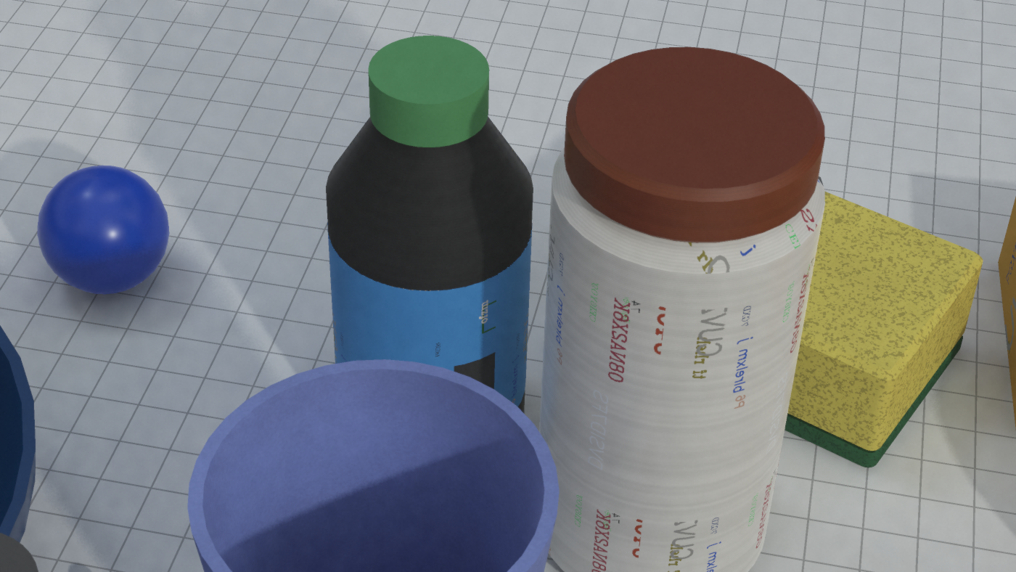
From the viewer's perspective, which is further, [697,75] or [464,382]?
[697,75]

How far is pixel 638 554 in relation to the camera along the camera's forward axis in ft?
1.475

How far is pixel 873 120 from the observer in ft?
2.092

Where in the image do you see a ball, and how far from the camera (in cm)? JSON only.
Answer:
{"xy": [103, 229], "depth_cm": 53.1}

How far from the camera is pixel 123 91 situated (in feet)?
2.101

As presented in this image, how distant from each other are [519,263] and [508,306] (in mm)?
13

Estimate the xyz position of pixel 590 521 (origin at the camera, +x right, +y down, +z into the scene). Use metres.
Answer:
(0.021, 0.060, 0.450)

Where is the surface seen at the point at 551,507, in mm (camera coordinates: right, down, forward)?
(9, 44, 358)

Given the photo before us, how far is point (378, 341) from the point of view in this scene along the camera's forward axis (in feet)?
1.538

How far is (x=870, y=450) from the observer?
0.503 metres

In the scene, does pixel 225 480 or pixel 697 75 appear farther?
pixel 697 75

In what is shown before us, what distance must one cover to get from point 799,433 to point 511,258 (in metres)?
0.113

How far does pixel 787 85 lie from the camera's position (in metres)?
0.407

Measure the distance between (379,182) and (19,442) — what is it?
11.4 cm

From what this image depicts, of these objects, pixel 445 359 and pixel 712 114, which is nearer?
pixel 712 114

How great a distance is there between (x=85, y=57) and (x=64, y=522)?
8.96 inches

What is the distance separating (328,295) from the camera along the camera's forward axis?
1.837 ft

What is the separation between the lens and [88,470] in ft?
1.646
